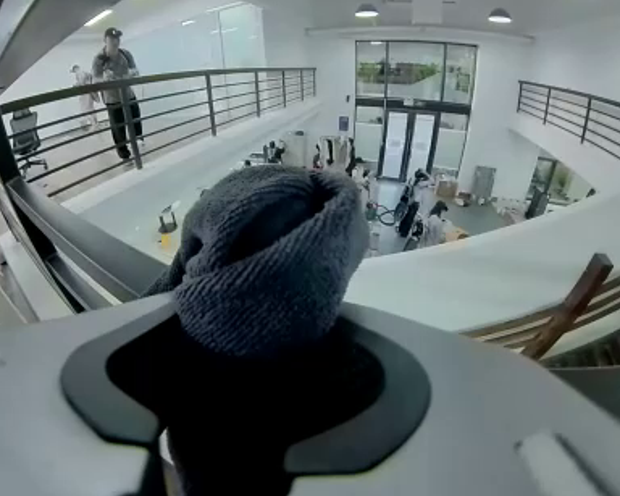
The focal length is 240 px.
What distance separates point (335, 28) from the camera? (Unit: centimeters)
445.8cm
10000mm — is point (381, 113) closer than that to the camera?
yep
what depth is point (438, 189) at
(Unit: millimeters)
6872mm
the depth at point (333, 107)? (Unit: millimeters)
6111mm
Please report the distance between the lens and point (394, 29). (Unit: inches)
172.5in
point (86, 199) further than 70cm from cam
yep
